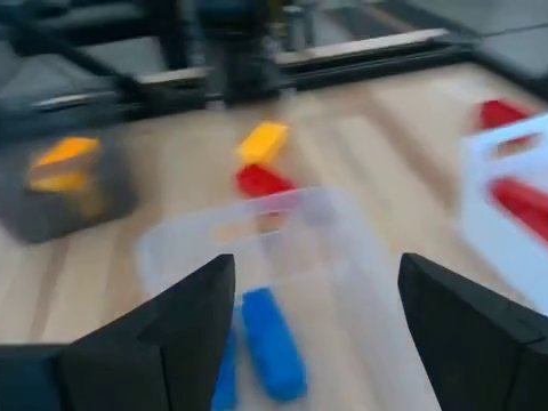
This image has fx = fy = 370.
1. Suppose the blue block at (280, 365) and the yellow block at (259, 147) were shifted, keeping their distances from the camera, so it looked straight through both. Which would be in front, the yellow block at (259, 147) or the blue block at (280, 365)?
the blue block
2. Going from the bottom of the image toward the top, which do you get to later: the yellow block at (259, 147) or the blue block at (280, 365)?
the yellow block
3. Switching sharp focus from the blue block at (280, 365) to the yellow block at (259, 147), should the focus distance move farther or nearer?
farther
